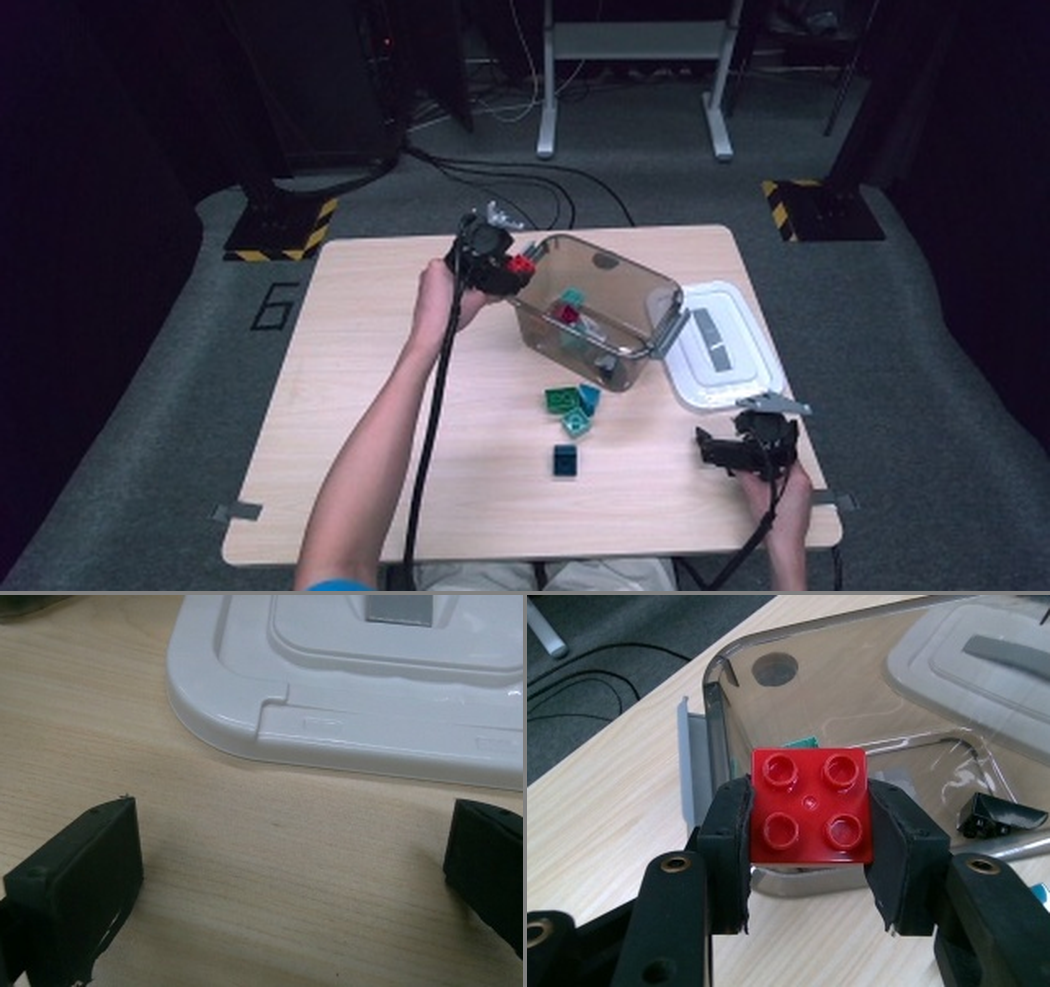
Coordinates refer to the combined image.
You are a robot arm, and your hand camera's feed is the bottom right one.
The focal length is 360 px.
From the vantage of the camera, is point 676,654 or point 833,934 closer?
point 833,934

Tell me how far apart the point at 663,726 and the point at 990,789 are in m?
0.31

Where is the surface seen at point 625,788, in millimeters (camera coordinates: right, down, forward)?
(-156, -2, 332)

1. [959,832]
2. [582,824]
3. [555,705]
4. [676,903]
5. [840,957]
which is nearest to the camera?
[676,903]

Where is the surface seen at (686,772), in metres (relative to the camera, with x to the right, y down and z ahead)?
(-0.054, -0.010, 0.183)

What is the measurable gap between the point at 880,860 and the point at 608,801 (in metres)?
0.31

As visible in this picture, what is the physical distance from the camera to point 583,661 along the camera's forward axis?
1.35m

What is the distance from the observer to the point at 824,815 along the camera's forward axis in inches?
3.80

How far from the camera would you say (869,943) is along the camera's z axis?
0.840 ft

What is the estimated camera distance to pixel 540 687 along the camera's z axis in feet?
4.30

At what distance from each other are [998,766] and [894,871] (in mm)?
279

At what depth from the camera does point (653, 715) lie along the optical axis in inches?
14.58

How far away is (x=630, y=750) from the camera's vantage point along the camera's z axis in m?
0.35

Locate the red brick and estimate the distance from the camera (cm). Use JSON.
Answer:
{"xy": [809, 809], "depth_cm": 9.7}

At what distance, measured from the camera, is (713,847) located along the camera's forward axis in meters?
0.07

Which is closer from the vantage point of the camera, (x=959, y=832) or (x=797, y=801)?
(x=797, y=801)

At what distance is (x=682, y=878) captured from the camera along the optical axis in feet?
0.22

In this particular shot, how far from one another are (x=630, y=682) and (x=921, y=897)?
141.5cm
